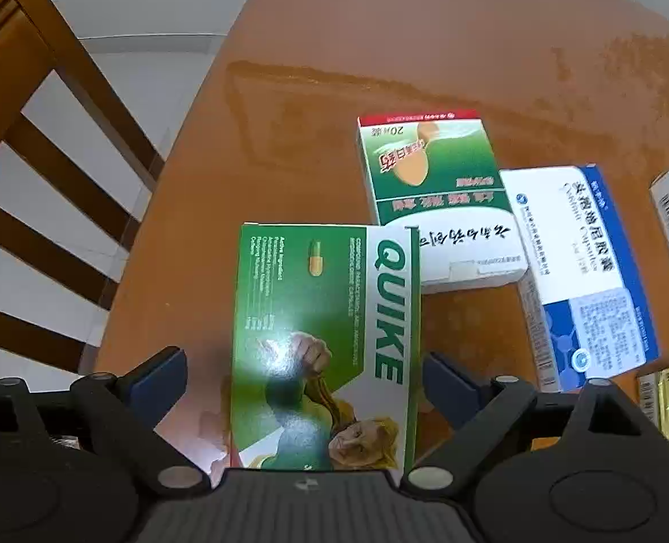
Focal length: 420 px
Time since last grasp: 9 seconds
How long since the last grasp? 9 seconds
Which one is more in the foreground, the green QUIKE medicine box at (326, 338) or the wooden table at (378, 36)? Reply in plain English. Pretty sure it's the green QUIKE medicine box.
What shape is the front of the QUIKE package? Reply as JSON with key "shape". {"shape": "rectangle"}
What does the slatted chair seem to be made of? The chair seems to be made of wood.
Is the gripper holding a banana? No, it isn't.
